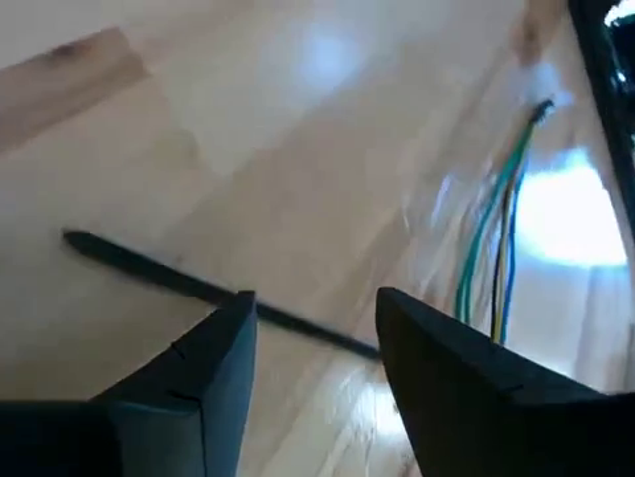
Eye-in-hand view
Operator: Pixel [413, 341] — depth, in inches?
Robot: 3.3
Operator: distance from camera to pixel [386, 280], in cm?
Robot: 16.3
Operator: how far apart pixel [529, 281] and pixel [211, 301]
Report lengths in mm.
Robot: 224
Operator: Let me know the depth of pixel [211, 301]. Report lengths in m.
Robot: 0.109
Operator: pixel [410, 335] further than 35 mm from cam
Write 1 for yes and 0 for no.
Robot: 1
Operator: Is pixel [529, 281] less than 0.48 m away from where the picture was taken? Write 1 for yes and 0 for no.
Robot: 1
